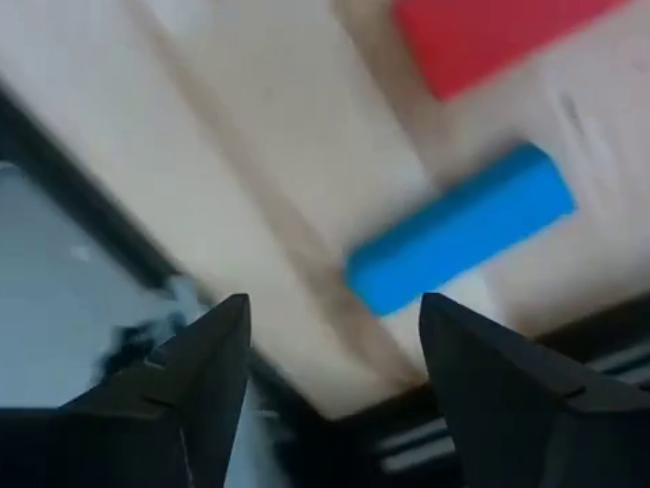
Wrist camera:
Q: the loose blue rectangular block seen at column 458, row 229 further from lens than the loose red rectangular block seen at column 489, row 34
Format: JSON
A: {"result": true}
Q: What's the range from the camera to the spot at column 461, row 65? Report lengths in metres. Format: JSON
A: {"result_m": 0.123}
Q: Which one is more in the foreground, the spot at column 34, row 94 or the spot at column 589, row 300? Format: JSON
A: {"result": "spot at column 34, row 94"}
Q: distance camera the spot at column 558, row 260
Report lengths in metres. Format: JSON
A: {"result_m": 0.171}
Q: Depth of the spot at column 500, row 98 from the viewer? Report lengths in metres. Format: JSON
A: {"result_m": 0.137}
Q: i need the depth for the spot at column 549, row 202
Report lengths in metres. Format: JSON
A: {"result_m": 0.141}
Q: If I'm looking through this camera, how far away is the spot at column 526, row 205? Report lengths in metres. Format: JSON
A: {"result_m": 0.141}
